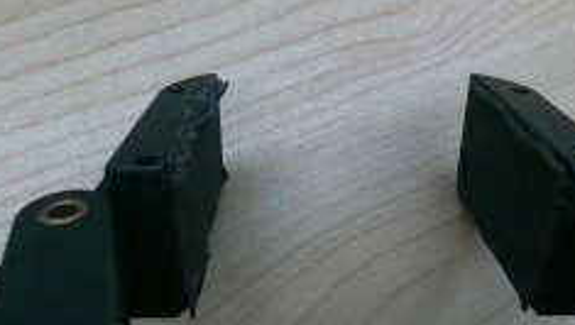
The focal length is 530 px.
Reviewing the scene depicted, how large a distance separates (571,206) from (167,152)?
0.176 feet

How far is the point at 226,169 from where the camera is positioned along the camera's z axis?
0.353 ft

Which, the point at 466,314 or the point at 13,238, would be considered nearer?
the point at 13,238

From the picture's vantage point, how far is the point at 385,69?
11.8 centimetres

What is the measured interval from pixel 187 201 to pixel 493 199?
49 mm

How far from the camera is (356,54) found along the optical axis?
0.120 metres

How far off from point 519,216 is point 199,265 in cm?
4.9

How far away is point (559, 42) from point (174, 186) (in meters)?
0.098

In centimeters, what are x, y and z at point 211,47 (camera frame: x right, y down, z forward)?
(-1.7, -2.6, 12.2)

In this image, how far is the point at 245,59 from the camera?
12.0 centimetres

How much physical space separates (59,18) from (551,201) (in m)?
0.112

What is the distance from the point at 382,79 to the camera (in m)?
0.117

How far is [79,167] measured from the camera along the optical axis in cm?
11.1

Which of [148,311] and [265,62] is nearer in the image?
[148,311]

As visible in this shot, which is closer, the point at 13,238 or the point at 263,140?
the point at 13,238

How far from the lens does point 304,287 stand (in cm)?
10.0

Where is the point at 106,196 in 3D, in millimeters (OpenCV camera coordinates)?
(-24, 4, 72)

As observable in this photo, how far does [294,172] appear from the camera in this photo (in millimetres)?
109

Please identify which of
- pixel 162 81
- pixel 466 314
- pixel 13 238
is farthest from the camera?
pixel 162 81

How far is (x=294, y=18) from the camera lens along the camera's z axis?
0.124 meters

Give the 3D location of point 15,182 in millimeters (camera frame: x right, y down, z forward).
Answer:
(-55, 4, 110)

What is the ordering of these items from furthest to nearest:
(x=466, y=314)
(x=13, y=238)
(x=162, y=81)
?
(x=162, y=81), (x=466, y=314), (x=13, y=238)
